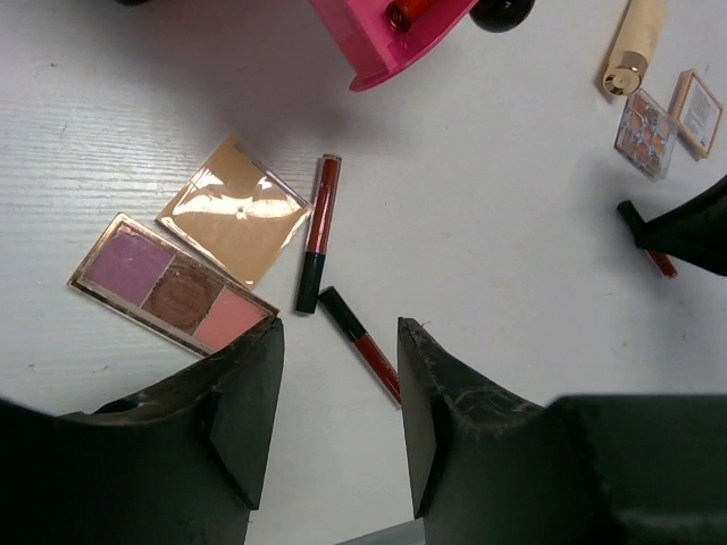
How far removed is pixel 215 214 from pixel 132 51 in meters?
0.100

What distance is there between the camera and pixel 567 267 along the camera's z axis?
395mm

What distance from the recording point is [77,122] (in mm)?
234

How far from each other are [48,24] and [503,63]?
1.036ft

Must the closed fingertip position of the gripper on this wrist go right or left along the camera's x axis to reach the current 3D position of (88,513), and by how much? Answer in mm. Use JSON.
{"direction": "left", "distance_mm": 25}

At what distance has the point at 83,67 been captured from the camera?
23.5 centimetres

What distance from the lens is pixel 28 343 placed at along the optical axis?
0.224 meters

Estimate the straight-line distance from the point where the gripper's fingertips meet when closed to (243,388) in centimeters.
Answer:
5.4

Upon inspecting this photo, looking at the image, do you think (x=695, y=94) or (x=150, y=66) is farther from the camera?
(x=695, y=94)

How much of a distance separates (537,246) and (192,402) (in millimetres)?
357

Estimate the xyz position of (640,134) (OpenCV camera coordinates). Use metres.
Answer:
(0.281, -0.140, 0.434)

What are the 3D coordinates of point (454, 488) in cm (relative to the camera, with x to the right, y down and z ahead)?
(1.4, 3.1, 6.4)

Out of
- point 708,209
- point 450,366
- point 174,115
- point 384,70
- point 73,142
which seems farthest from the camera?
point 708,209

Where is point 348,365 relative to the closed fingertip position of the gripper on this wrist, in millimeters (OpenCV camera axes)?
(1, 43, 151)

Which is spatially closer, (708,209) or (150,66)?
(150,66)

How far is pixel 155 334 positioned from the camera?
24.9cm

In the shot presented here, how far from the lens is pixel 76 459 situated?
47 mm

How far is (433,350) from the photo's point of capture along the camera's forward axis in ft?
0.363

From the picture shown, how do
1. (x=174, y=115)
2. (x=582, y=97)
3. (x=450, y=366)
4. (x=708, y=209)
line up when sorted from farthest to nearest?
(x=582, y=97) > (x=708, y=209) > (x=174, y=115) > (x=450, y=366)

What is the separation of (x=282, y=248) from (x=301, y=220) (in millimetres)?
22

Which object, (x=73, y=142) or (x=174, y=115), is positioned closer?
(x=73, y=142)

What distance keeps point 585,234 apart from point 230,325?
1.069 ft

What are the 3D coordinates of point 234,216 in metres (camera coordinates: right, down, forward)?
(-0.071, -0.036, 0.261)

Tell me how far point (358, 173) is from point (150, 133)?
0.131 meters

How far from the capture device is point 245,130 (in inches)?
10.72

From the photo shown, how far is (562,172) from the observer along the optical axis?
0.394 metres

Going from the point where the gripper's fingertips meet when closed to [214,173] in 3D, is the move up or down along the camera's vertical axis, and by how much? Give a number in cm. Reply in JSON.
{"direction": "up", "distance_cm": 7.7}
